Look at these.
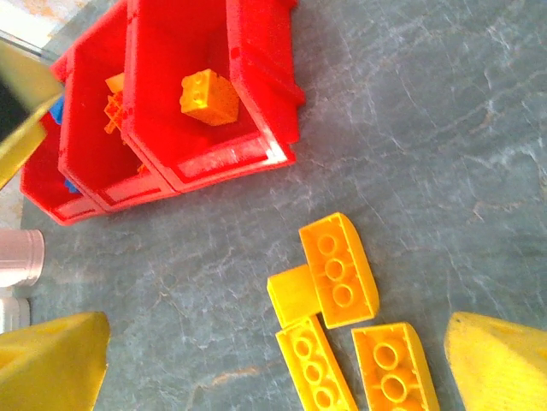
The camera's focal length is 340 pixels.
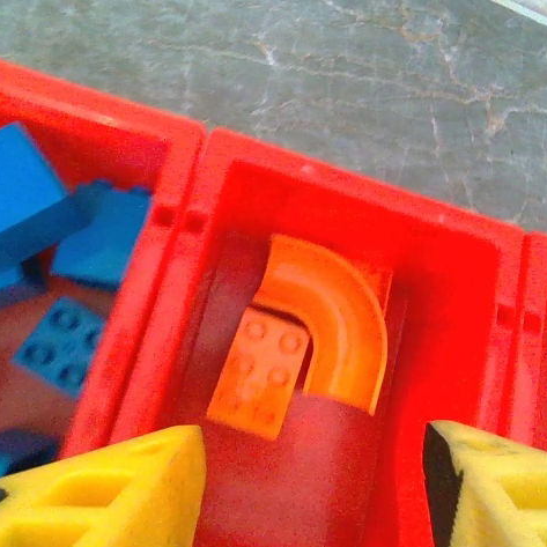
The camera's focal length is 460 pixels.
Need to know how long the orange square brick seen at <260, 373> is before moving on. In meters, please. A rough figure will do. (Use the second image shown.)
Roughly 0.05 m.
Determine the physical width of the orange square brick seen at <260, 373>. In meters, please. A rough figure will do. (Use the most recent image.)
Looks like 0.03 m.
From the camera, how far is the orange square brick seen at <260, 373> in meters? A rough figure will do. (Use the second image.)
Roughly 0.19 m from the viewpoint.
